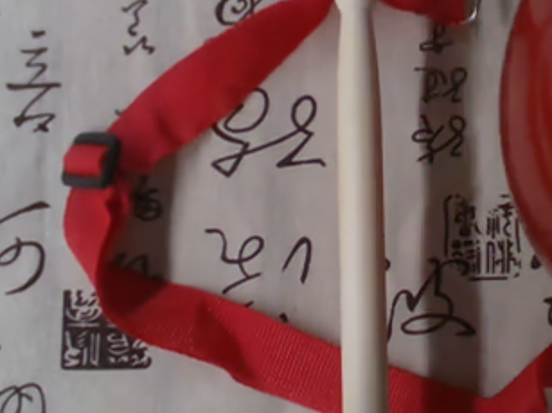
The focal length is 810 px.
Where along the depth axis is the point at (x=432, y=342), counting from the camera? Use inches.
11.3 inches.
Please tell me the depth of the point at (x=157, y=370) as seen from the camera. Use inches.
11.6 inches.
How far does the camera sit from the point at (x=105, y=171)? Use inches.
11.3 inches.
